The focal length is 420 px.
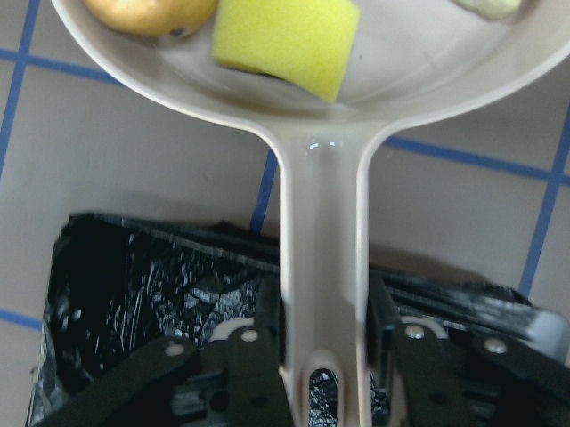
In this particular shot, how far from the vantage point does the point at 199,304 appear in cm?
34.2

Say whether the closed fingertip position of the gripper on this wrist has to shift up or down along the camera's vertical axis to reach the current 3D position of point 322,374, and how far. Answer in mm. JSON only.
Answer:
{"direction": "down", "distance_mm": 48}

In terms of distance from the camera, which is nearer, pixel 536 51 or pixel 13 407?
pixel 536 51

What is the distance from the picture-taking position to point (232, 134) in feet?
1.221

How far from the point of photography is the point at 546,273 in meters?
0.358

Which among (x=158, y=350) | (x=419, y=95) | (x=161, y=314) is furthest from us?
(x=161, y=314)

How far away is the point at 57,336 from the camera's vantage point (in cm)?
35.2

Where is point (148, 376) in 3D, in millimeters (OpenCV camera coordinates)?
(-33, 38, 95)

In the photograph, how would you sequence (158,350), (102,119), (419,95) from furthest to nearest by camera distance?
(102,119), (419,95), (158,350)

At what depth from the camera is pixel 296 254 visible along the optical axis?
0.148 meters

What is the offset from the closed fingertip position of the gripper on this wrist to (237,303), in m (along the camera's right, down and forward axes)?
(-0.056, 0.036, 0.180)

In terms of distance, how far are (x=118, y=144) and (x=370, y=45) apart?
26.6cm

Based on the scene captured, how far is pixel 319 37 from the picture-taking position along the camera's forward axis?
0.199m

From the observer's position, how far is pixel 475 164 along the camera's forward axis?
360mm

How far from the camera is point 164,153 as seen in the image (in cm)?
37.8

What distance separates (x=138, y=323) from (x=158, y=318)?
0.017 meters

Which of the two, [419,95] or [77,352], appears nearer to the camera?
[419,95]

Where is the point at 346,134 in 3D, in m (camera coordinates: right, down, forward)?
(0.020, -0.028, 0.152)

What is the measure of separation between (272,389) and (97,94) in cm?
37.2

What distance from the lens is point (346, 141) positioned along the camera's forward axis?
5.98 inches

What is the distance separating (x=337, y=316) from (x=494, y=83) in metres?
0.110

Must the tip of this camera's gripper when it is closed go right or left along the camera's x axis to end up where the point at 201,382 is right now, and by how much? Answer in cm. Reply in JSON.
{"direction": "left", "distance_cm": 3.4}

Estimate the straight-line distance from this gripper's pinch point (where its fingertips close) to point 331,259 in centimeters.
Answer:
2.3

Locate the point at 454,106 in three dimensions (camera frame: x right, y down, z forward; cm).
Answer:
(6.0, -3.9, 15.4)

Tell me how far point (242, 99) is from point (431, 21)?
0.097m

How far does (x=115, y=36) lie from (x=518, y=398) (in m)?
0.192
